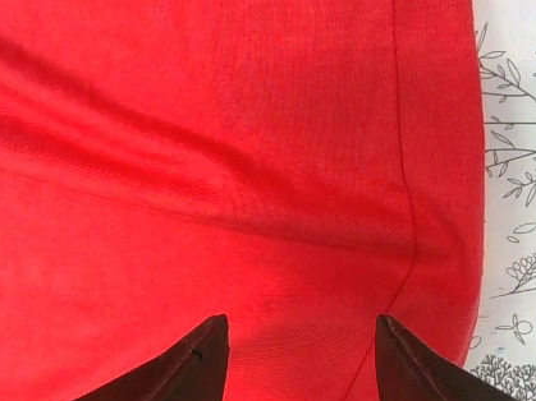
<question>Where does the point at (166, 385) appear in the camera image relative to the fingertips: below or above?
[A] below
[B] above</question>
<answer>[A]</answer>
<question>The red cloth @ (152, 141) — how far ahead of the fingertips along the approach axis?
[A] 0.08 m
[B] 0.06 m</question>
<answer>[A]</answer>
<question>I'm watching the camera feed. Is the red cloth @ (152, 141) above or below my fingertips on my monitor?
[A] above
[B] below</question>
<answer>[A]</answer>
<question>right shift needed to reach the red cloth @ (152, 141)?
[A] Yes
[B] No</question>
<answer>[B]</answer>
